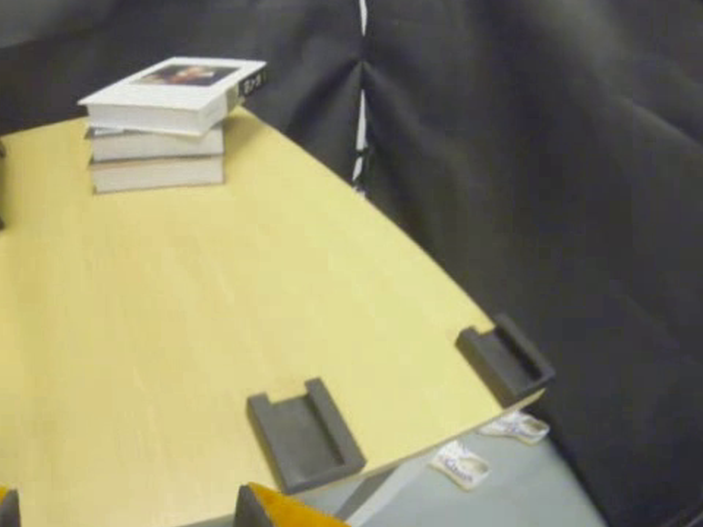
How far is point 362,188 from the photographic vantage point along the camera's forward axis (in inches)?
48.24

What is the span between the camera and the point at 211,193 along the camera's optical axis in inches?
20.24

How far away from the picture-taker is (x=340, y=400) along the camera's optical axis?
316 mm

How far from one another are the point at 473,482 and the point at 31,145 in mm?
1175

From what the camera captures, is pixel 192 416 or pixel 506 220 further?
pixel 506 220

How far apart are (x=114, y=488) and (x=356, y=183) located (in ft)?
3.57

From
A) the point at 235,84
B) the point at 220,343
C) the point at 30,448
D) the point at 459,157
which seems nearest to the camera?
the point at 30,448

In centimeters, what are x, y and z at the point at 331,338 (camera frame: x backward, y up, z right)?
(-36.2, -6.5, -1.4)

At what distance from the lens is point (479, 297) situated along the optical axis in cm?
105.8

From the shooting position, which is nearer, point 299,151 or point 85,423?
point 85,423

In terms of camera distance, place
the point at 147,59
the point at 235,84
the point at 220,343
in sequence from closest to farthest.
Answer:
the point at 220,343
the point at 235,84
the point at 147,59

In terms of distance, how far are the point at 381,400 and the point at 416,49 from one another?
0.84 metres

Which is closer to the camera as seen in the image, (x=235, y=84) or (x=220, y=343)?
(x=220, y=343)

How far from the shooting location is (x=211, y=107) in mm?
473

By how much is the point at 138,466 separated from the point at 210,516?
0.197 feet

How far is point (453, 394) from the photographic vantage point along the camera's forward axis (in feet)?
1.10

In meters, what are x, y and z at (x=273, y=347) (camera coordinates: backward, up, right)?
(-0.345, -0.071, -0.058)

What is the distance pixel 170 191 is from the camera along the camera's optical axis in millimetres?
510

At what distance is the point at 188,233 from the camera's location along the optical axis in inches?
17.59

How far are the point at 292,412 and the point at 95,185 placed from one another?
39.1 cm

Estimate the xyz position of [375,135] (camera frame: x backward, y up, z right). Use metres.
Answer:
(-1.085, 0.332, 0.080)

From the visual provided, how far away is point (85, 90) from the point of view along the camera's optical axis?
0.74 m

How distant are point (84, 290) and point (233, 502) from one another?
0.816ft
